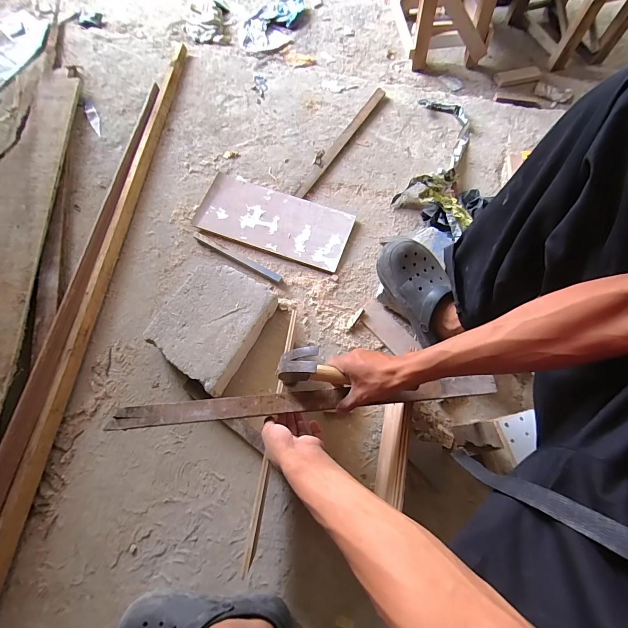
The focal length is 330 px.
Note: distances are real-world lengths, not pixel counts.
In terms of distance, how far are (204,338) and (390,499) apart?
1.495ft

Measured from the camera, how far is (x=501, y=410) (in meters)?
0.694

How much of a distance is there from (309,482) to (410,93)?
117.8 cm

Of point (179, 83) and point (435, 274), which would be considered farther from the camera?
point (179, 83)

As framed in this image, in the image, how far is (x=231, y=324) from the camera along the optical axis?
2.282 feet

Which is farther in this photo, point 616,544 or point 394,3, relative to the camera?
point 394,3

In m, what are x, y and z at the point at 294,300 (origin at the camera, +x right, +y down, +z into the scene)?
(-0.048, -0.033, 0.792)

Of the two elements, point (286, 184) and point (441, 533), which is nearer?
point (441, 533)

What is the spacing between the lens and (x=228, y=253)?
0.825 m

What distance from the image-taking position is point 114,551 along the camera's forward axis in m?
0.610

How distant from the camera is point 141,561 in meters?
0.603

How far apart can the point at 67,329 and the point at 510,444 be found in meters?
0.890

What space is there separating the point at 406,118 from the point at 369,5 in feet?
2.232

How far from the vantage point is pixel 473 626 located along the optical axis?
23.4 centimetres

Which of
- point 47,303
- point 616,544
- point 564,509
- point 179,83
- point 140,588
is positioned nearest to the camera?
point 616,544

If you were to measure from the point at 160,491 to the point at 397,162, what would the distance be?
1002 millimetres

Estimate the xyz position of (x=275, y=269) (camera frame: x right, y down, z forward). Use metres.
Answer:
(-0.097, -0.110, 0.819)

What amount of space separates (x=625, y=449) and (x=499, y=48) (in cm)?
143.7

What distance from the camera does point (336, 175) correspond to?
92.4 cm

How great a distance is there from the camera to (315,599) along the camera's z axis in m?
0.577

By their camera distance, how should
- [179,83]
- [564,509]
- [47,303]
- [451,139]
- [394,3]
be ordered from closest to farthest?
1. [564,509]
2. [47,303]
3. [451,139]
4. [179,83]
5. [394,3]

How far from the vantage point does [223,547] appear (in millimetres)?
608

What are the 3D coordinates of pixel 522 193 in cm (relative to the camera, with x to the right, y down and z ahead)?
(27.7, -16.0, 43.4)
